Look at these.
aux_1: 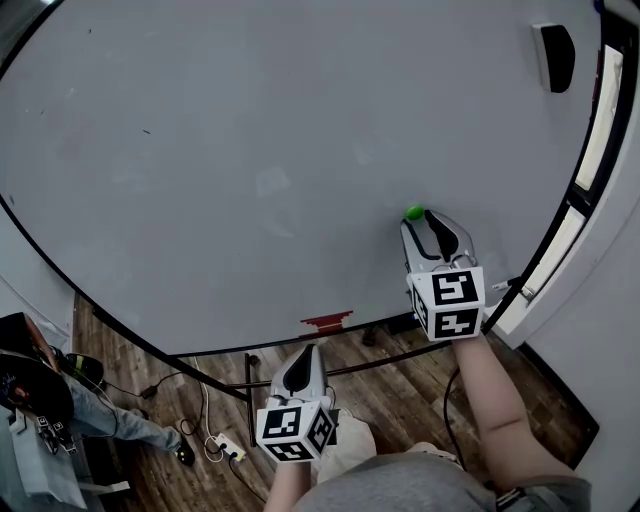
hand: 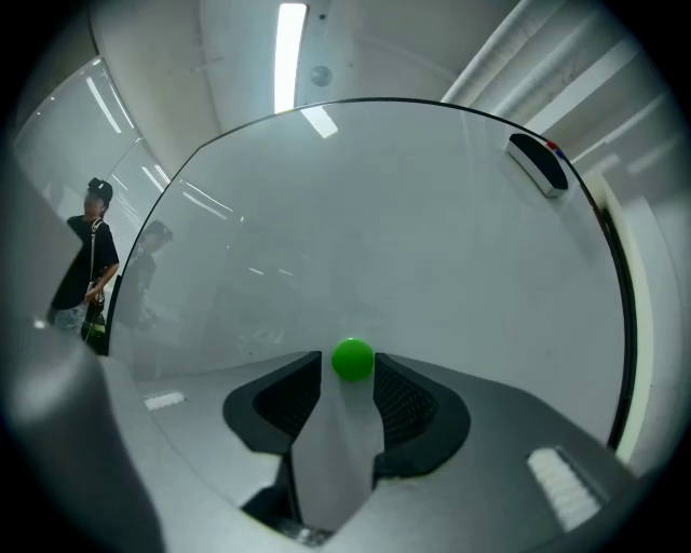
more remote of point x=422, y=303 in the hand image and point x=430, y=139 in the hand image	point x=430, y=139 in the hand image
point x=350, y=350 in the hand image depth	122 mm
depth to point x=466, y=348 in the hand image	100 mm
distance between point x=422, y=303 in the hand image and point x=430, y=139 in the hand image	240 mm
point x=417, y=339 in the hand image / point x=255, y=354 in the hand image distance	136 mm
